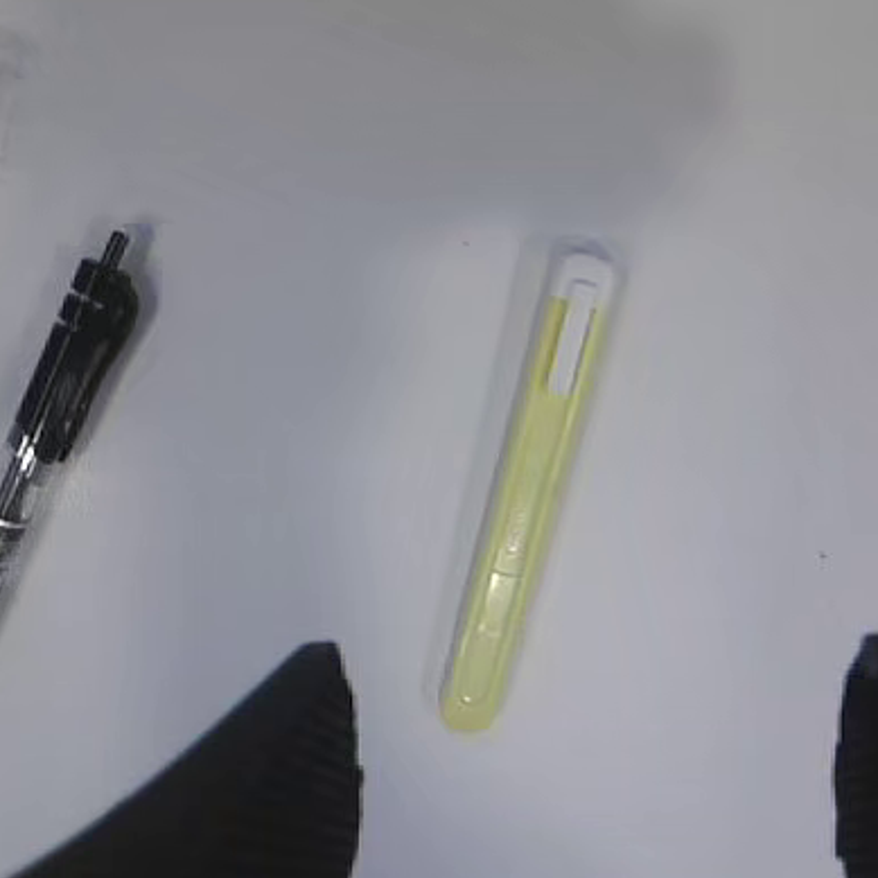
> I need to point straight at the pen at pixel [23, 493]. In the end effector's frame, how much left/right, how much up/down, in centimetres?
left 13.4; down 5.0
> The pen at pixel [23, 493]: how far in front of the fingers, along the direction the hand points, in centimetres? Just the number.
14.4
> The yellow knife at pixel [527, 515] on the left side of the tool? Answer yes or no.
Yes
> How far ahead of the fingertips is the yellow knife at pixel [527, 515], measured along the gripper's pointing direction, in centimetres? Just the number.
15.0
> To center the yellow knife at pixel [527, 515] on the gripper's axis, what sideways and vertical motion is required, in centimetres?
left 1.4; down 6.2
